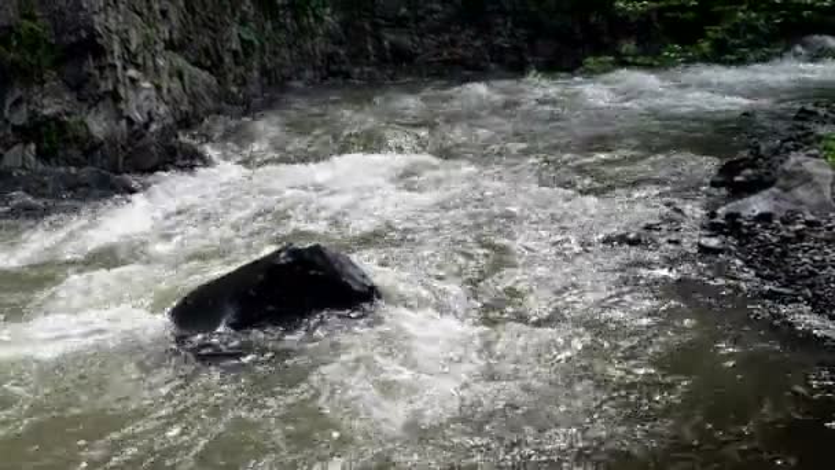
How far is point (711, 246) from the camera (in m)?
6.547
